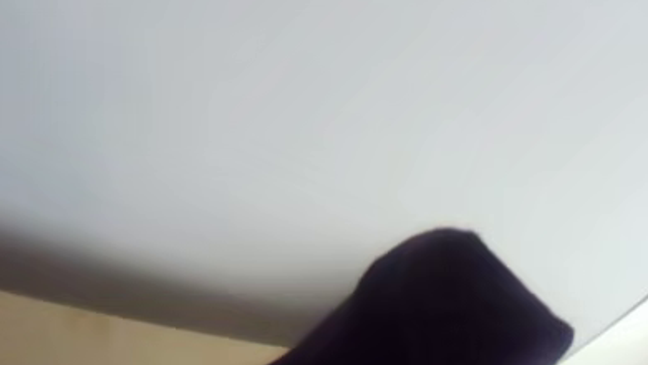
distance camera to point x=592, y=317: 0.953 m
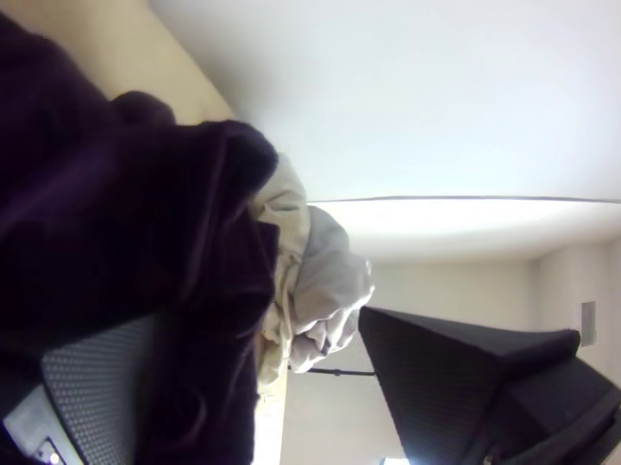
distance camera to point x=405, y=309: 1.595 m
